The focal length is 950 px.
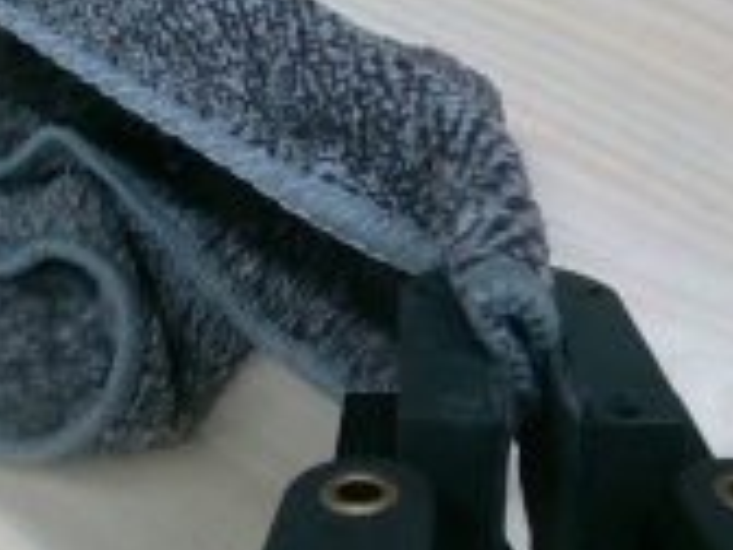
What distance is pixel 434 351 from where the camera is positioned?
88 millimetres

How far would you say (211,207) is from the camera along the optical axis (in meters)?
0.197

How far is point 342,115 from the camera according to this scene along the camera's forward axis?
0.148 meters

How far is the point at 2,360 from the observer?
0.189 metres

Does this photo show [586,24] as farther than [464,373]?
Yes

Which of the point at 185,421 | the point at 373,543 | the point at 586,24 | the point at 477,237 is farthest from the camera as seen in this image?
the point at 586,24

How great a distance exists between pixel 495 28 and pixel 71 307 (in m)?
0.130

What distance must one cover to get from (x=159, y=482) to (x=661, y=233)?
0.400ft

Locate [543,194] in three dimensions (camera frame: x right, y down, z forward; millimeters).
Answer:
(42, -19, 221)

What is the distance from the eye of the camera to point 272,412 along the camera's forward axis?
0.193m

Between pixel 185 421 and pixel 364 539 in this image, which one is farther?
pixel 185 421

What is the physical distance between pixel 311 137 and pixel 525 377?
0.242 feet

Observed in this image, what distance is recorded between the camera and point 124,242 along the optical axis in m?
0.193

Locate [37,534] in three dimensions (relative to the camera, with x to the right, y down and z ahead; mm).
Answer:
(-61, 49, 181)

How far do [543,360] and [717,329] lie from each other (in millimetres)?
126

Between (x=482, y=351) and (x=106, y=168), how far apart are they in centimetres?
13.4

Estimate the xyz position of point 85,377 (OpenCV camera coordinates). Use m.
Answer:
(-0.054, 0.020, 0.186)

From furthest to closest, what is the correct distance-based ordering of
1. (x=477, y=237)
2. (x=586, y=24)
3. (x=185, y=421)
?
(x=586, y=24), (x=185, y=421), (x=477, y=237)

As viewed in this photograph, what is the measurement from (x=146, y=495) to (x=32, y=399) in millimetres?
29

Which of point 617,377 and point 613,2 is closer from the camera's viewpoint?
point 617,377

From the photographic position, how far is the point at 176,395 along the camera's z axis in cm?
18.5

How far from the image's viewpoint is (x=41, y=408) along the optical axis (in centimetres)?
18.6

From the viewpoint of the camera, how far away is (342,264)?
0.601ft
